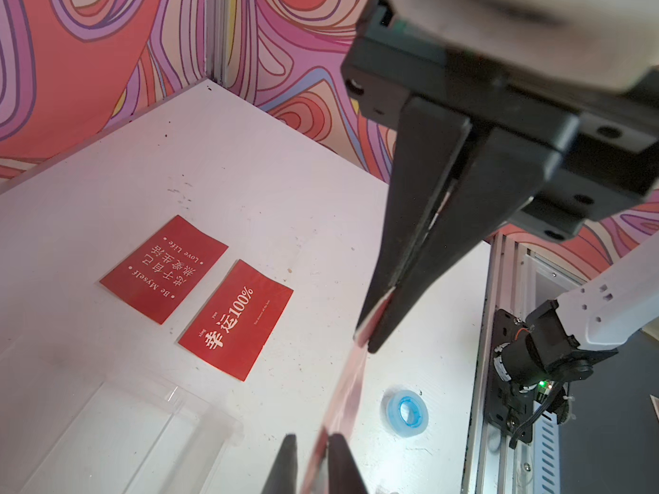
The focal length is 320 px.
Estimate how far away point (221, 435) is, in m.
0.353
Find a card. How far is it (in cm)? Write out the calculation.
Pixel: (227, 334)
Endpoints: (210, 363), (262, 274)
Size in pixels = sqrt((262 - 210)^2 + (363 - 274)^2) = 103 px
Physical size ≈ 14.0 cm
Depth = focal length * physical size / size in pixels = 320 * 14.0 / 103 = 43.5 cm
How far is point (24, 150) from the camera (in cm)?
47.2
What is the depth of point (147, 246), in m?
0.451
